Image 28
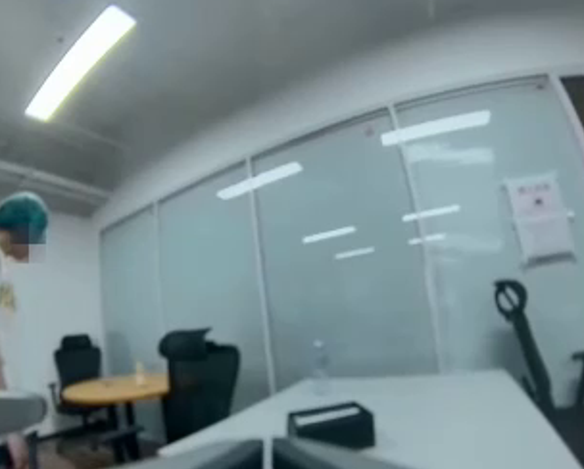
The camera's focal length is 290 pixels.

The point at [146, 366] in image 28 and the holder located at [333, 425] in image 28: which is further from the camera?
the point at [146, 366] in image 28

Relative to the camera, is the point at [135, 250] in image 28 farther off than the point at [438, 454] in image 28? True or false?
true

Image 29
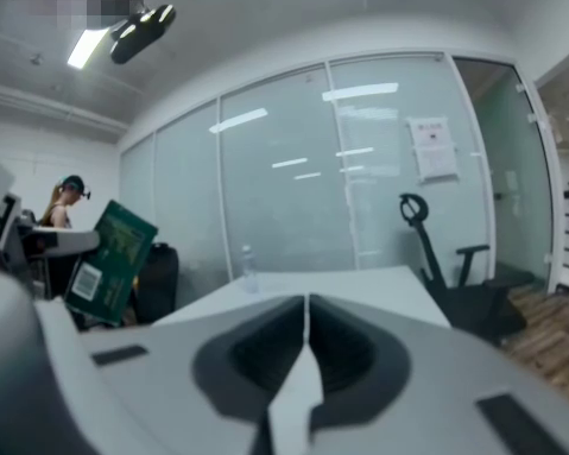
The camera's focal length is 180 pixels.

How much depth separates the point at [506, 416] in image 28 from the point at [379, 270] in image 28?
about 1.11 m

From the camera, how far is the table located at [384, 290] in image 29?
about 0.66 m

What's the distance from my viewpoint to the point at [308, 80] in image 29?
about 1.21 m

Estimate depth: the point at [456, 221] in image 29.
about 0.93 m

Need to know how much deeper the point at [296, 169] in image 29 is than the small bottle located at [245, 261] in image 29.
about 0.44 m

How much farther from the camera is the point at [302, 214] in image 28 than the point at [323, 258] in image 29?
0.72 m

